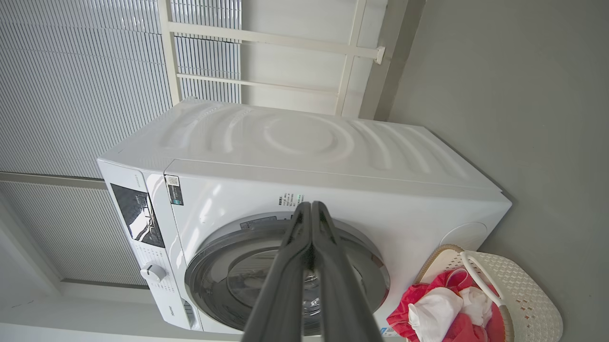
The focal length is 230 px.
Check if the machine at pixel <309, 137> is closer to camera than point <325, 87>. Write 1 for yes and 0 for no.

1

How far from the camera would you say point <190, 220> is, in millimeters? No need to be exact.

491 mm

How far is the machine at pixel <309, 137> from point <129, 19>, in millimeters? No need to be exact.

1205 mm

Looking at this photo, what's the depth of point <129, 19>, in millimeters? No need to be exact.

1101 mm

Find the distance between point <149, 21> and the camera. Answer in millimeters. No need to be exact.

1123 mm

